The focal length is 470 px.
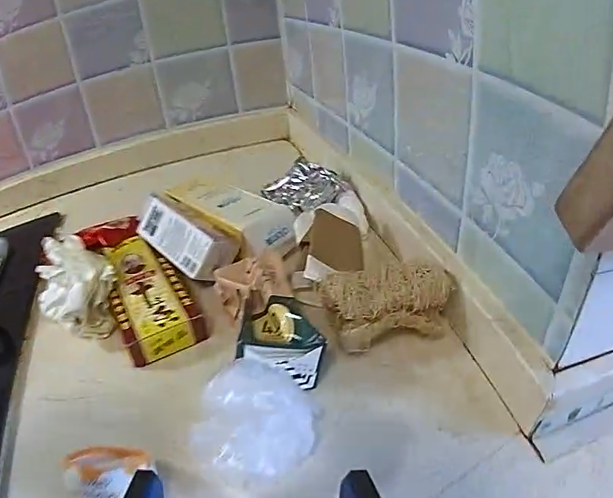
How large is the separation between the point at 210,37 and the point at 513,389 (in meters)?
0.535

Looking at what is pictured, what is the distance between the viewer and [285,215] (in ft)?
1.302

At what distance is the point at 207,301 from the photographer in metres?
0.366

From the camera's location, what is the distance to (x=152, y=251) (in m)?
0.389

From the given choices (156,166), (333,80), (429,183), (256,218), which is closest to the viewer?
(429,183)

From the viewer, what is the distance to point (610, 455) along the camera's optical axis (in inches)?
8.93

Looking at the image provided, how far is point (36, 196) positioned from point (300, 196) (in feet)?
1.306

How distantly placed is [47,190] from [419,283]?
0.527 m

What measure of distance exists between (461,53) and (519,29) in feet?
0.187

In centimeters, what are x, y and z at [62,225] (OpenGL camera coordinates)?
(-29.4, 4.1, -51.5)

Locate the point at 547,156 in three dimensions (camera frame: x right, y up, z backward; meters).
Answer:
(0.122, 0.053, -0.211)

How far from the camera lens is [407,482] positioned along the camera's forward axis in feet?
0.746

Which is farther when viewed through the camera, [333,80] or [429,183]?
[333,80]

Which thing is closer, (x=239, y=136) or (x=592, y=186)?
(x=592, y=186)

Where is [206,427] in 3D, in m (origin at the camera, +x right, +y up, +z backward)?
(-0.053, -0.095, -0.232)

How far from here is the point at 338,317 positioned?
0.967 ft

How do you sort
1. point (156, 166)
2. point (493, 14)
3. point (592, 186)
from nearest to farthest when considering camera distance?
point (592, 186) < point (493, 14) < point (156, 166)

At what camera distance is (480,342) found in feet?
0.952

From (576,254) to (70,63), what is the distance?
58.5 centimetres

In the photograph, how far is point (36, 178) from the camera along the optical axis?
0.567m

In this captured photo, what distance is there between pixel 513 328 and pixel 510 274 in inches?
1.29

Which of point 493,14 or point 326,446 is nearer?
point 493,14

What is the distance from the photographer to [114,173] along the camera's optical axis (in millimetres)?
603
